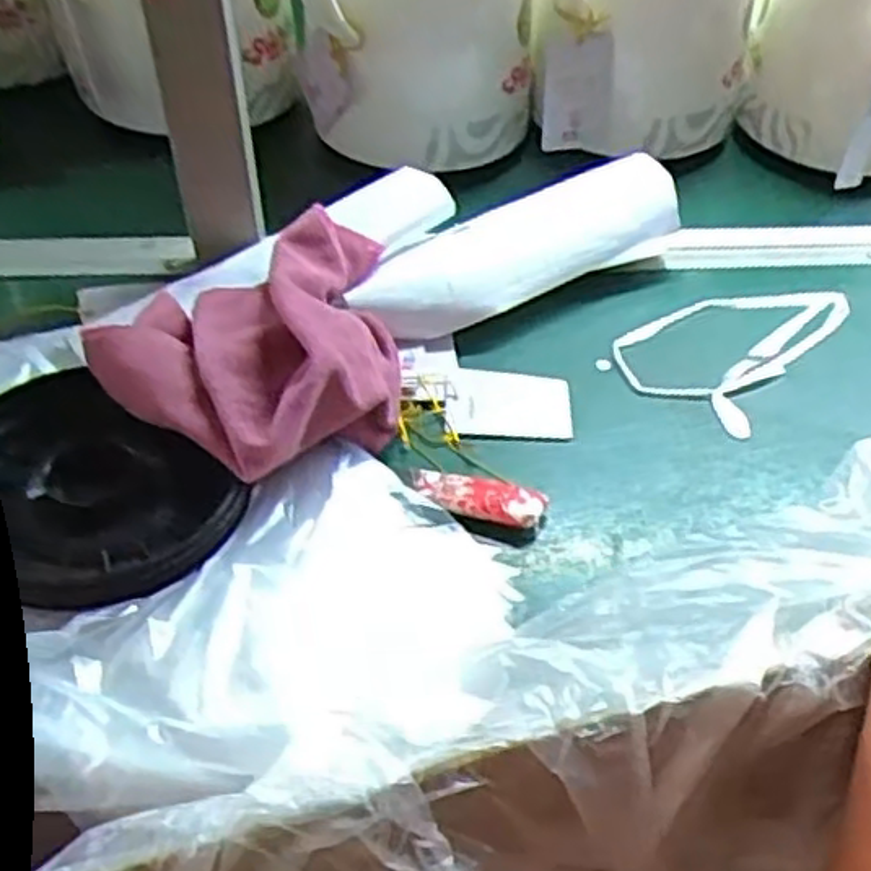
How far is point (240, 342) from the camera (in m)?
0.479
